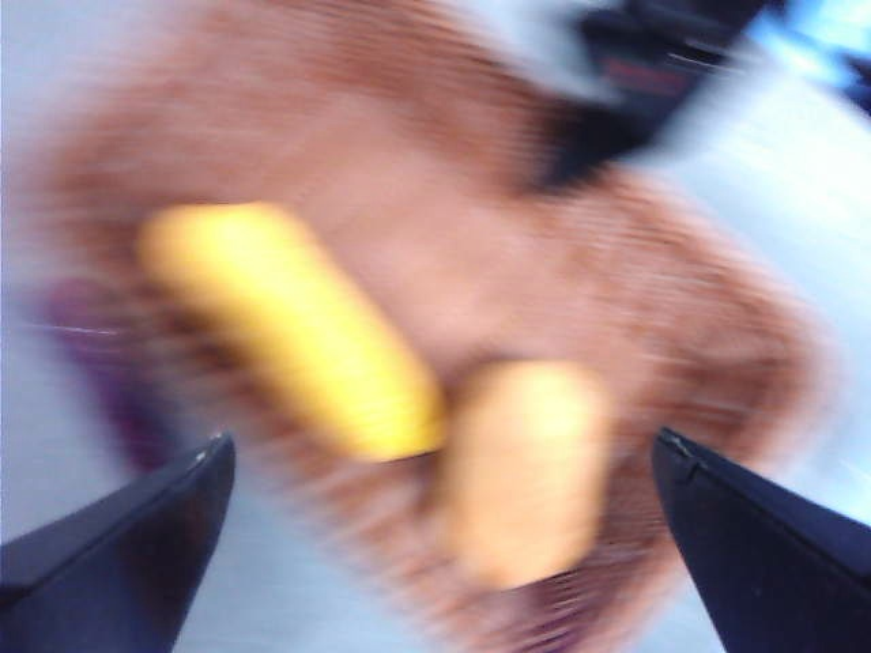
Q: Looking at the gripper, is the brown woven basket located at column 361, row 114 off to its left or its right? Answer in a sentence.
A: To center on the brown woven basket, the arm must translate left.
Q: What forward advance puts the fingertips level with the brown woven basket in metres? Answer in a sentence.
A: In the gripper's forward direction, the gap from the tips to the brown woven basket measures 0.247 m.
